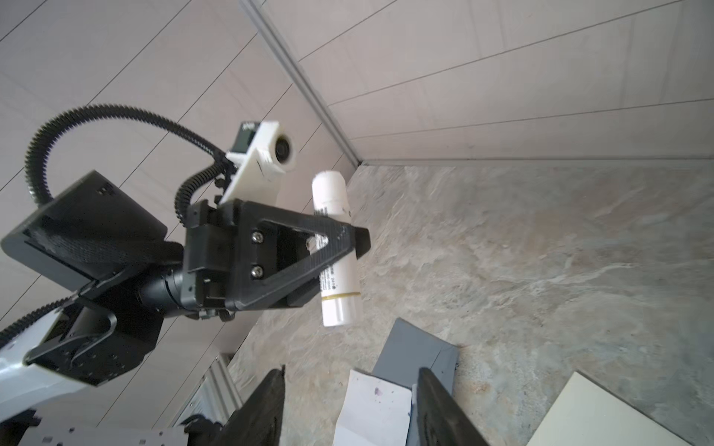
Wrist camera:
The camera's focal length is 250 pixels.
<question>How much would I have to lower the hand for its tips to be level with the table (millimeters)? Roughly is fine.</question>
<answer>346 millimeters</answer>
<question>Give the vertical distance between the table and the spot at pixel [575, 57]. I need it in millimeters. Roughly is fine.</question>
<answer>159 millimeters</answer>
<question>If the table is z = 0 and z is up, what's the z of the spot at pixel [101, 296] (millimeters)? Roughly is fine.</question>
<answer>396 millimeters</answer>
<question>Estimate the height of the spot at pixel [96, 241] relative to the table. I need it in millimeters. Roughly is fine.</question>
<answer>421 millimeters</answer>
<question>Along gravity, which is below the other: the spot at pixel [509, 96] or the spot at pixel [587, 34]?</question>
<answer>The spot at pixel [509, 96]</answer>
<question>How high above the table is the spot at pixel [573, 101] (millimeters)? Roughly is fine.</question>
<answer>93 millimeters</answer>
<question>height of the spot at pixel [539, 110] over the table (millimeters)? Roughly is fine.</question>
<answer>86 millimeters</answer>
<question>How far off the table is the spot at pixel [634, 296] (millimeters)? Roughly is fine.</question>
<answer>0 millimeters</answer>
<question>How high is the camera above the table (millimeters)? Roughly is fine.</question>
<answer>432 millimeters</answer>
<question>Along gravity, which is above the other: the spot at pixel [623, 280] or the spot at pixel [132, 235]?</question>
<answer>The spot at pixel [132, 235]</answer>
